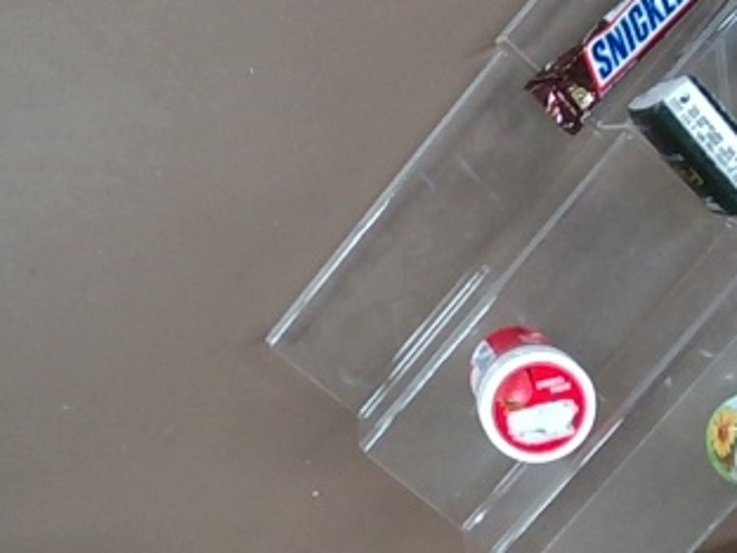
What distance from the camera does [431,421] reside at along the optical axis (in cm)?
59.2

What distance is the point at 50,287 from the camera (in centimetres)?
61.1

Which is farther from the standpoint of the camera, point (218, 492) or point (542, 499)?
point (218, 492)

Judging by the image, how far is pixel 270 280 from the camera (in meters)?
0.607

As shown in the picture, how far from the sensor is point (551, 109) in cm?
52.3

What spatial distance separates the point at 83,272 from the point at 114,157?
7.6 cm

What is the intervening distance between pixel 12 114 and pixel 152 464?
237 millimetres

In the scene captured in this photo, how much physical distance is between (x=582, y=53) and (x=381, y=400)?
0.810 ft

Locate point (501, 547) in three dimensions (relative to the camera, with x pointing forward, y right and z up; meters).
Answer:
(0.506, 0.074, -0.150)

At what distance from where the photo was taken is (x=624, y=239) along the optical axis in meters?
0.594

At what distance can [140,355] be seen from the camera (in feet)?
2.016

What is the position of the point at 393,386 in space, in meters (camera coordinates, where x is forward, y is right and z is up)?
(0.603, 0.016, -0.071)

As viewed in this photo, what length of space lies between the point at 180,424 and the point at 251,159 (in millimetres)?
179

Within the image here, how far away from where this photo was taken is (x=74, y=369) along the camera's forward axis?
2.024 feet

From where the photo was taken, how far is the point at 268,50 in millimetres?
589

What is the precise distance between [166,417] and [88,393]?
5.2 cm

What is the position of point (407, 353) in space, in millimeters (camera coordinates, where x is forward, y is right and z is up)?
(604, 25, -50)

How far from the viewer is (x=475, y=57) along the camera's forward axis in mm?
587

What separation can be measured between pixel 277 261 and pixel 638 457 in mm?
254

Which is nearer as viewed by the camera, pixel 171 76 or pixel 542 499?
pixel 542 499

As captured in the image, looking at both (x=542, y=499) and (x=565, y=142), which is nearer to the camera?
(x=542, y=499)
